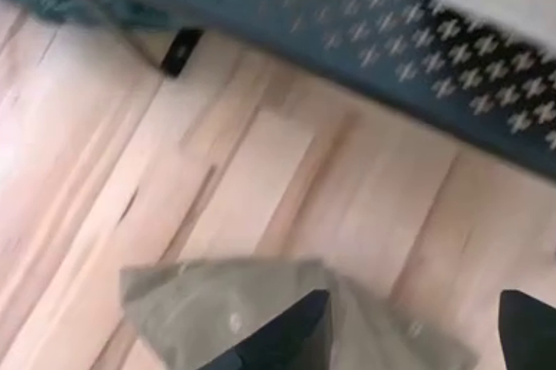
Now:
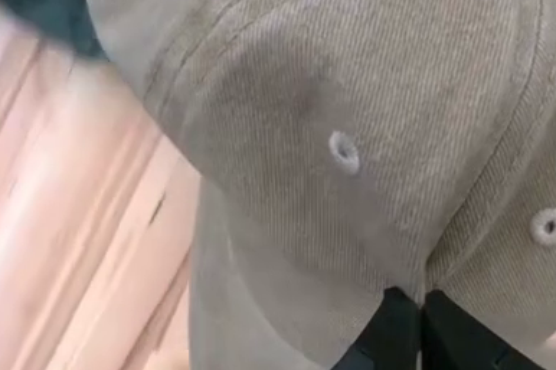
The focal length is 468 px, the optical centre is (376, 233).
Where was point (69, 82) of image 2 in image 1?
[45, 62]
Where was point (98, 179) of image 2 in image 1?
[65, 169]
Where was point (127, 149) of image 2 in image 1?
[101, 135]
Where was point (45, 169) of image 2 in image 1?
[7, 157]
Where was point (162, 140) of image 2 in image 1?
[141, 125]
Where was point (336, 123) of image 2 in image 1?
out of view
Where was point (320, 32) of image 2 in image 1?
out of view
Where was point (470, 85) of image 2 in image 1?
out of view
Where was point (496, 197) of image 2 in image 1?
out of view
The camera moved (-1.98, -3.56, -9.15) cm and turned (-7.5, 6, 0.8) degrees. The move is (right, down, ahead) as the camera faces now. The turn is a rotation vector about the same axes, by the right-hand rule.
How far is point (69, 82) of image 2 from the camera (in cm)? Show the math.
Same point in image 1: (45, 62)
Lens distortion: small
Corrected for the turn = (45, 62) rotated by (7.5, -6, -0.8) degrees = (-63, -25)
Parallax in x = -63 - 69 = -132 px
Pixels from centre = -63 - 376 = -439 px
Depth = (focal length * move right - pixels from centre * move ahead) / parallax = (468 * (-1.98) - (-439) * (-9.15)) / (-132) = (-926.64 - 4016.85) / (-132) = -4943.49 / (-132) = 37.5 cm
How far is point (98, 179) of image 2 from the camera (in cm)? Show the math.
Same point in image 1: (65, 169)
Lens distortion: small
Corrected for the turn = (65, 169) rotated by (7.5, -6, -0.8) degrees = (-23, 102)
Parallax in x = -23 - 98 = -121 px
Pixels from centre = -23 - 376 = -399 px
Depth = (focal length * move right - pixels from centre * move ahead) / parallax = (468 * (-1.98) - (-399) * (-9.15)) / (-121) = (-926.64 - 3650.85) / (-121) = -4577.49 / (-121) = 37.8 cm
